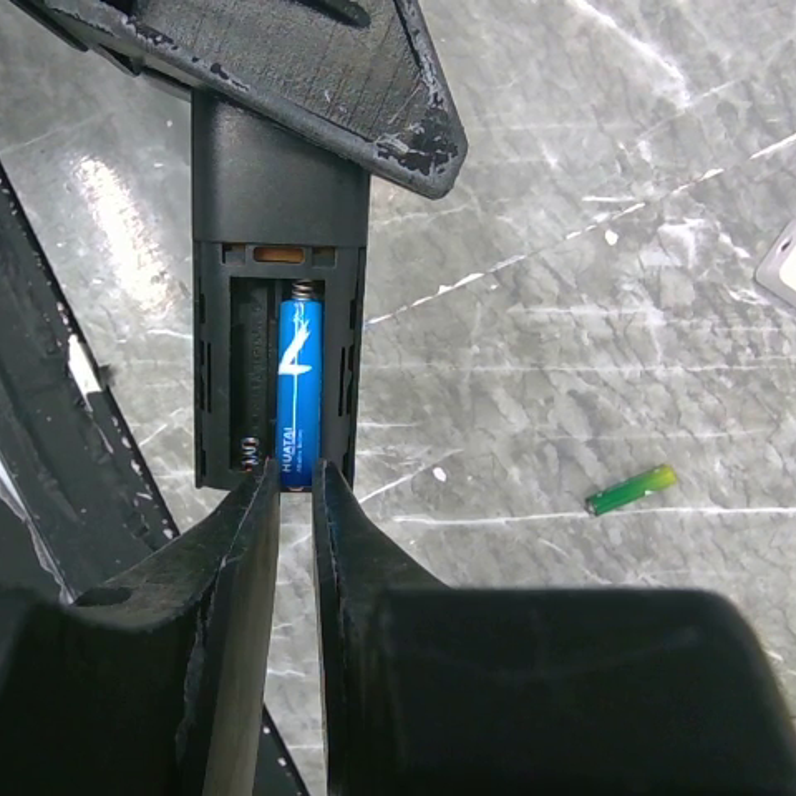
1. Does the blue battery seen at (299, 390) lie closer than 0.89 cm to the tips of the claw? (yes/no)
no
